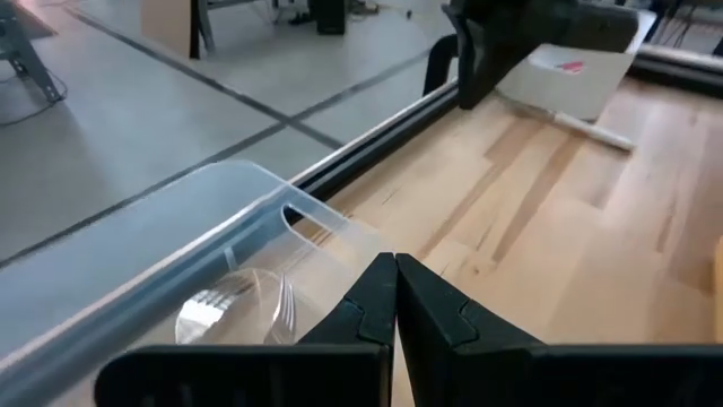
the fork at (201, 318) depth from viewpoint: 0.21 meters.
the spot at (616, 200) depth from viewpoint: 0.32 meters.
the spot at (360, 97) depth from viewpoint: 2.40 meters.
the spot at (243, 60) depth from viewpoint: 2.84 meters.
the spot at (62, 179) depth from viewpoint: 1.72 meters.
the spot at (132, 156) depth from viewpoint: 1.86 meters.
